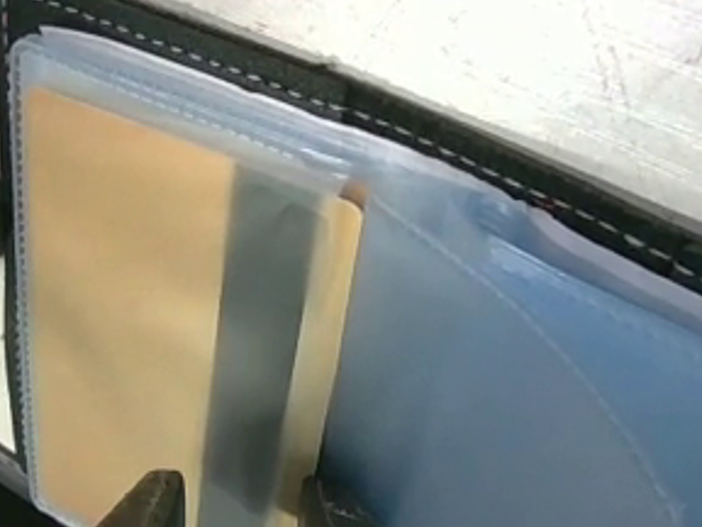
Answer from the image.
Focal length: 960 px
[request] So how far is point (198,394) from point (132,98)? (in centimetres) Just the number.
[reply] 4.5
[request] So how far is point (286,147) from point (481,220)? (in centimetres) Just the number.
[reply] 2.7
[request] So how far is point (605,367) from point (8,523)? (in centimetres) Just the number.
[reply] 16.5
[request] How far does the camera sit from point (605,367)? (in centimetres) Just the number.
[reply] 11.1
